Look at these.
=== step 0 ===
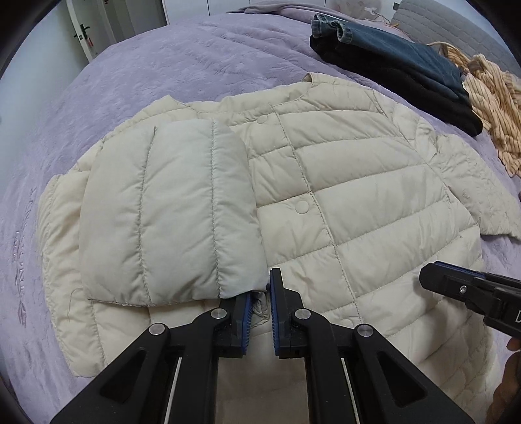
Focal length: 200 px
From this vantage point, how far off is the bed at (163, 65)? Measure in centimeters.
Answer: 30.4 cm
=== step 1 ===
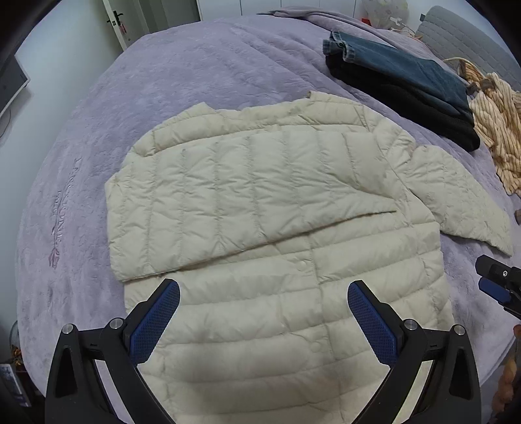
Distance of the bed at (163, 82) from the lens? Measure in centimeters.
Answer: 38.0 cm
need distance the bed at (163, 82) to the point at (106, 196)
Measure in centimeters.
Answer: 36.9 cm
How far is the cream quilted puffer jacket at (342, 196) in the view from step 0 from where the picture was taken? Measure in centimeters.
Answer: 14.4 cm
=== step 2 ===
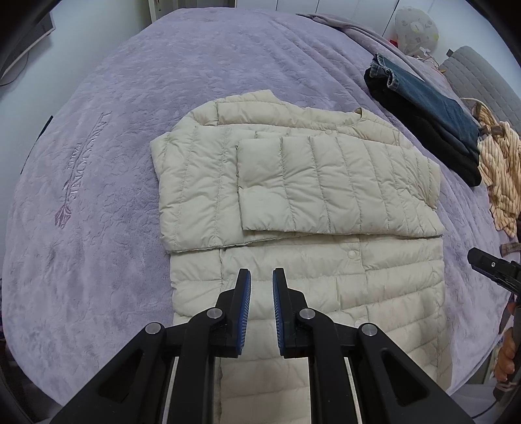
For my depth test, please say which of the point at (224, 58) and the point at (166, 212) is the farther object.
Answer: the point at (224, 58)
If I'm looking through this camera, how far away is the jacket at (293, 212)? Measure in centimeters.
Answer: 21.5 cm
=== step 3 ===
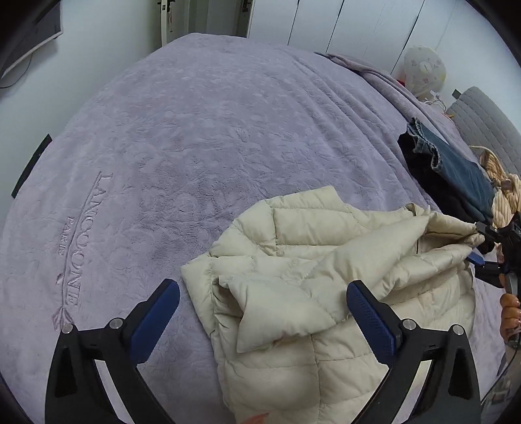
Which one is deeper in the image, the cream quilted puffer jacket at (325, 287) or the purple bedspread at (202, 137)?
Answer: the purple bedspread
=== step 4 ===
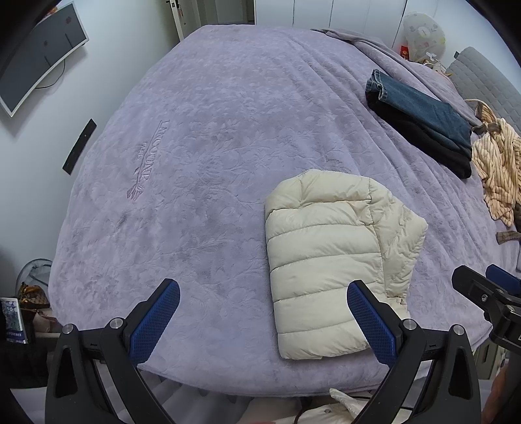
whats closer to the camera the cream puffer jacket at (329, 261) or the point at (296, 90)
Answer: the cream puffer jacket at (329, 261)
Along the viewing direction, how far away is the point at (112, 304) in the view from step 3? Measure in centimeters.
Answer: 16.1 cm
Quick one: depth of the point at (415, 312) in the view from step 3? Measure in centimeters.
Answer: 17.2 cm
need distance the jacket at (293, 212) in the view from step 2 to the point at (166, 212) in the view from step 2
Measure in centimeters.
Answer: 13.6 cm
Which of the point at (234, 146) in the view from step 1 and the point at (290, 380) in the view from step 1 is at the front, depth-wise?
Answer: the point at (290, 380) in the view from step 1
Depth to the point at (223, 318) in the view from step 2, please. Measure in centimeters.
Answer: 7.0 cm
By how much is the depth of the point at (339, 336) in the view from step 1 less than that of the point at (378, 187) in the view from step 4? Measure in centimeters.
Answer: 11.4 cm
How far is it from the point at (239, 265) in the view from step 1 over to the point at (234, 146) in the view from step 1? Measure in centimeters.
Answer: 13.7 cm
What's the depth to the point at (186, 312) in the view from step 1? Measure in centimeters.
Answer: 17.1 cm
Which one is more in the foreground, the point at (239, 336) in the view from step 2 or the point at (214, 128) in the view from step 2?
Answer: the point at (239, 336) in the view from step 2
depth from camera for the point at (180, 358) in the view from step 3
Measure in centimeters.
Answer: 15.4 cm
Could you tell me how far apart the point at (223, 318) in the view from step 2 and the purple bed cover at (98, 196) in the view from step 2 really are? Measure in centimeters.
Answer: 27.9 cm
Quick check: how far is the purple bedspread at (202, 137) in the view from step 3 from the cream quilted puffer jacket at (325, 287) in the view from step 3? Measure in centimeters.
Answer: 28.8 cm
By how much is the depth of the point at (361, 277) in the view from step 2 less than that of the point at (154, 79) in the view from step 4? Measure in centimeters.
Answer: 36.1 cm
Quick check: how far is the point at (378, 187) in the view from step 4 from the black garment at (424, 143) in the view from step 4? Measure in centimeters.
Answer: 39.9 cm
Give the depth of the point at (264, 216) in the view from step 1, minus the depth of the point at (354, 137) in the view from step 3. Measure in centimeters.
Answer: -16.8 cm
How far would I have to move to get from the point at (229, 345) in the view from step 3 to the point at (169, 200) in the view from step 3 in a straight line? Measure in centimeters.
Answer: 18.2 cm
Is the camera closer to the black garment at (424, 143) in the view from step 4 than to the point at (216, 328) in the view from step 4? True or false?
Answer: false
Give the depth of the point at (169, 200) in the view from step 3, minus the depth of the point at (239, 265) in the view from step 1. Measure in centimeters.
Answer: 4.1 cm
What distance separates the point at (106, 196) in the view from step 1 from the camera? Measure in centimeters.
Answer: 21.5 cm
